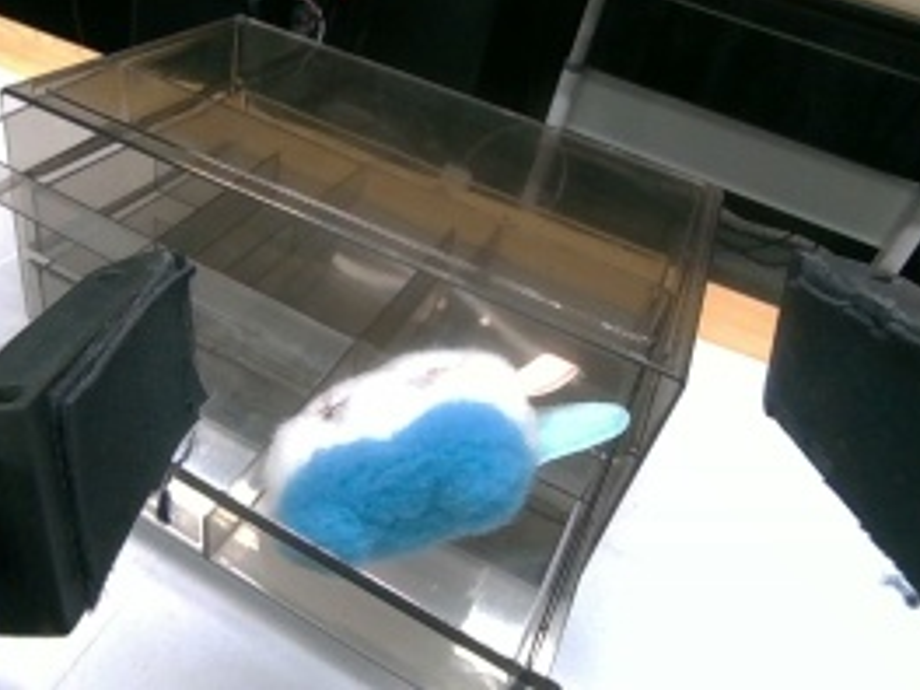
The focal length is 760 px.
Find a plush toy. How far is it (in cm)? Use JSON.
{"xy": [425, 467], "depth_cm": 15.4}
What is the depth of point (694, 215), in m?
0.281
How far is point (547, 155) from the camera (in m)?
0.310
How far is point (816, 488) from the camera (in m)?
0.324
